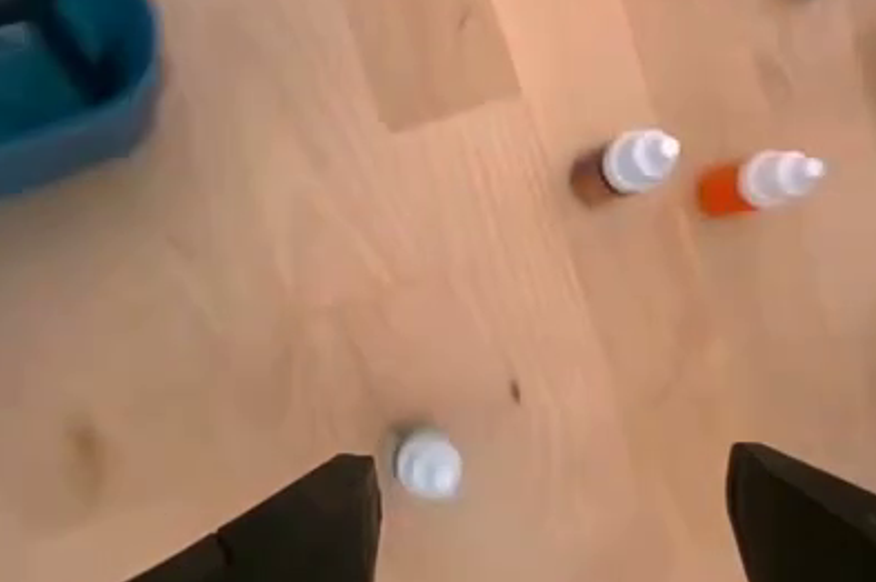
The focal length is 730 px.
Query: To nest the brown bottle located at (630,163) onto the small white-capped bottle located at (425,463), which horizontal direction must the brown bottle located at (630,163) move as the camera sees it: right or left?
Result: left
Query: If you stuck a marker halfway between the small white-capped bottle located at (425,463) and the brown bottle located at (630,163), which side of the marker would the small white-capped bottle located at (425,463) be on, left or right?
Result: left
